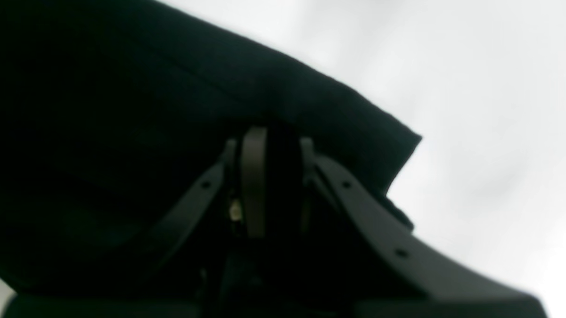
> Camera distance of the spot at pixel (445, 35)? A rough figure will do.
13 cm
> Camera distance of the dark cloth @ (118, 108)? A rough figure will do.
12 cm
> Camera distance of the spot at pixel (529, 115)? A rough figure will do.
14 cm
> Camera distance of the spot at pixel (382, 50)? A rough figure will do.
13 cm
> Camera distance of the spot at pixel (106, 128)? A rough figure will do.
12 cm
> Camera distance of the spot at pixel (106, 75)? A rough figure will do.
12 cm
